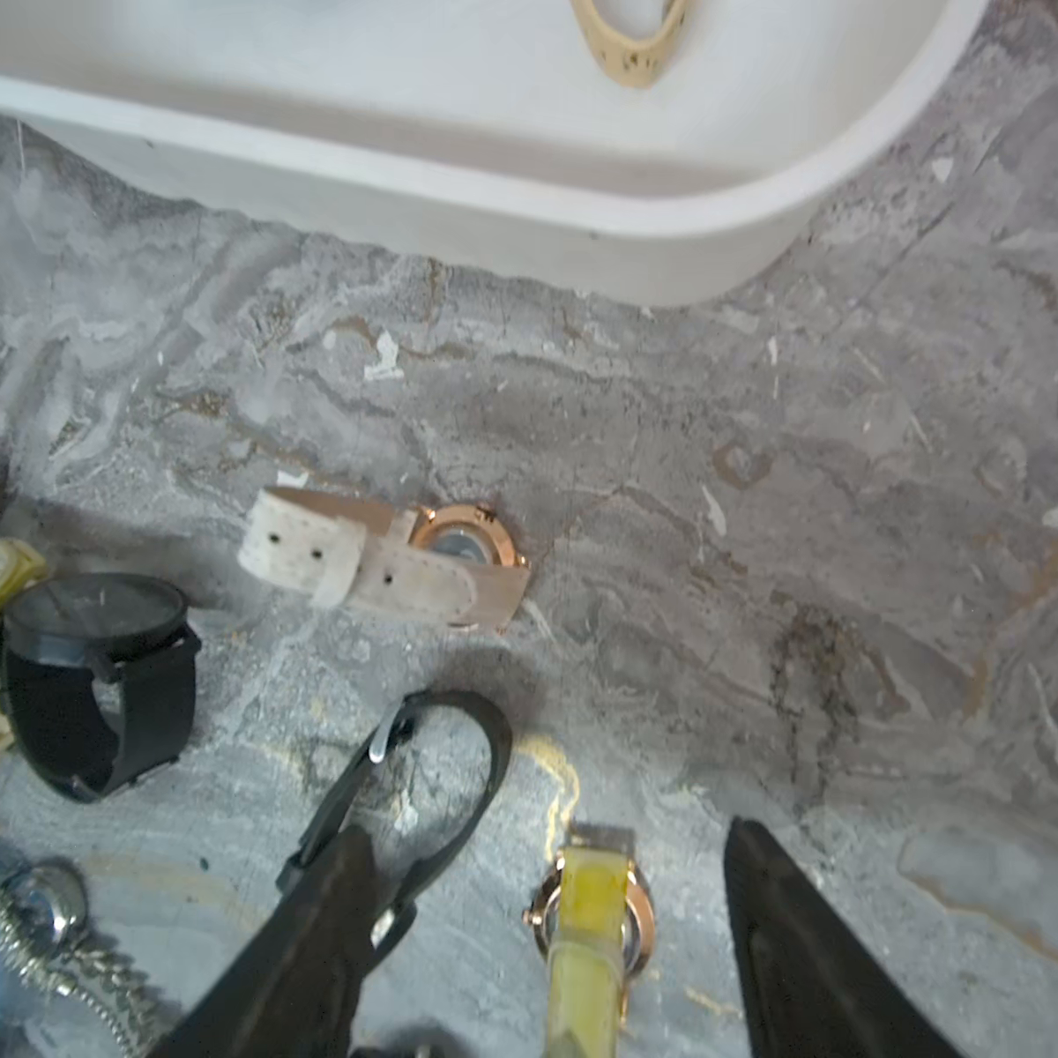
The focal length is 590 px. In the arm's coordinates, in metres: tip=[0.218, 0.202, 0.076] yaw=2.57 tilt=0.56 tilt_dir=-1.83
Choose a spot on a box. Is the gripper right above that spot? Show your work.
Box: pixel (386, 191)
Going straight down, the gripper lands at: (607, 740)
Gap right in the picture ≈ -0.032 m
Gap up in the picture ≈ 0.105 m
Picture right, in the arm's axes = (cos(yaw), sin(yaw)) = (cos(2.57), sin(2.57)) = (-0.841, 0.541)
Picture up, in the arm's axes = (-sin(yaw), cos(yaw)) = (-0.541, -0.841)
Move = gap right × picture right + gap up × picture up = -0.032 × (-0.841, 0.541) + 0.105 × (-0.541, -0.841) = (-0.030, -0.106) m
Target = tip + move = (0.218, 0.202) + (-0.030, -0.106) = (0.188, 0.096) m
Length of the move = √((-0.030)² + (-0.106)²) = 0.110 m
Lined up (within 0.02 m)? 0.110 ≥ 0.02, so no
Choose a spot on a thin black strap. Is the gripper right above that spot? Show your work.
Thin black strap: pixel (497, 738)
Going straight down, the gripper lands at: (607, 740)
Gap right in the picture ≈ -0.027 m
Gap up in the picture ≈ 0.003 m
Picture right, in the arm's axes = (cos(yaw), sin(yaw)) = (cos(2.57), sin(2.57)) = (-0.841, 0.541)
Picture up, in the arm's axes = (-sin(yaw), cos(yaw)) = (-0.541, -0.841)
Move = gap right × picture right + gap up × picture up = -0.027 × (-0.841, 0.541) + 0.003 × (-0.541, -0.841) = (0.021, -0.017) m
Target = tip + move = (0.218, 0.202) + (0.021, -0.017) = (0.239, 0.185) m
Length of the move = √(0.021² + (-0.017)²) = 0.027 m
Lined up (within 0.02 m)? 0.027 ≥ 0.02, so no
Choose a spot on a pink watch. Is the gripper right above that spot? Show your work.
Pink watch: pixel (386, 557)
Going straight down, the gripper lands at: (607, 740)
Gap right in the picture ≈ -0.036 m
Gap up in the picture ≈ 0.045 m
Picture right, in the arm's axes = (cos(yaw), sin(yaw)) = (cos(2.57), sin(2.57)) = (-0.841, 0.541)
Picture up, in the arm's axes = (-sin(yaw), cos(yaw)) = (-0.541, -0.841)
Move = gap right × picture right + gap up × picture up = -0.036 × (-0.841, 0.541) + 0.045 × (-0.541, -0.841) = (0.006, -0.057) m
Target = tip + move = (0.218, 0.202) + (0.006, -0.057) = (0.224, 0.145) m
Length of the move = √(0.006² + (-0.057)²) = 0.057 m
Lined up (within 0.02 m)? 0.057 ≥ 0.02, so no
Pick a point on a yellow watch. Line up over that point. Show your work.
Yellow watch: pixel (593, 914)
Going straight down, the gripper lands at: (607, 740)
Gap right in the picture ≈ -0.001 m
Gap up in the picture ≈ -0.033 m
Picture right, in the arm's axes = (cos(yaw), sin(yaw)) = (cos(2.57), sin(2.57)) = (-0.841, 0.541)
Picture up, in the arm's axes = (-sin(yaw), cos(yaw)) = (-0.541, -0.841)
Move = gap right × picture right + gap up × picture up = -0.001 × (-0.841, 0.541) + (-0.033) × (-0.541, -0.841) = (0.019, 0.027) m
Target = tip + move = (0.218, 0.202) + (0.019, 0.027) = (0.237, 0.229) m
Length of the move = √(0.019² + 0.027²) = 0.033 m
Lined up before the move (within 0.02 m)? 0.033 ≥ 0.02, so no
